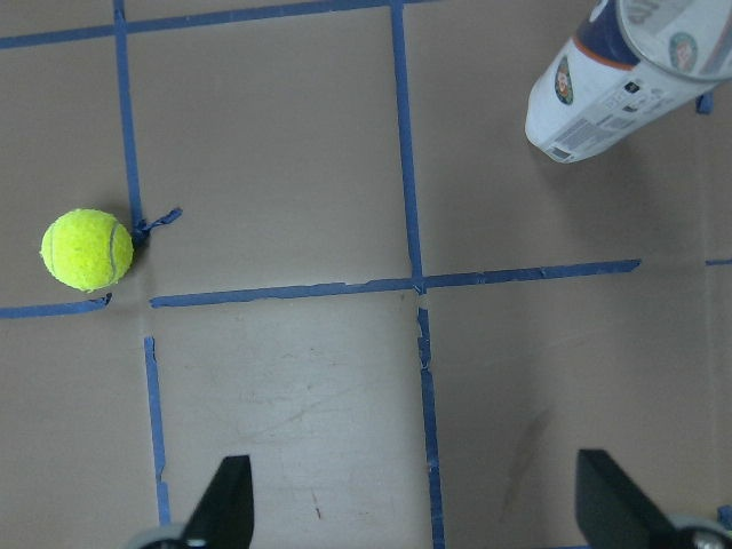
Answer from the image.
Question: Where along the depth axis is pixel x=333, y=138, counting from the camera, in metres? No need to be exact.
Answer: 0.45 metres

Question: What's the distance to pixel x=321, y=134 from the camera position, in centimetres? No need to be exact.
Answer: 45 centimetres

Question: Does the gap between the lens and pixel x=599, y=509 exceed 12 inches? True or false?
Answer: False

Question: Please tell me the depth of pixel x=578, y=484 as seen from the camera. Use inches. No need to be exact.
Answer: 6 inches

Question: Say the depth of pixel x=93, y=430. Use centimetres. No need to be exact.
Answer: 47 centimetres

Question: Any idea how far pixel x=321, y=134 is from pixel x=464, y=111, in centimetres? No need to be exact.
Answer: 12 centimetres

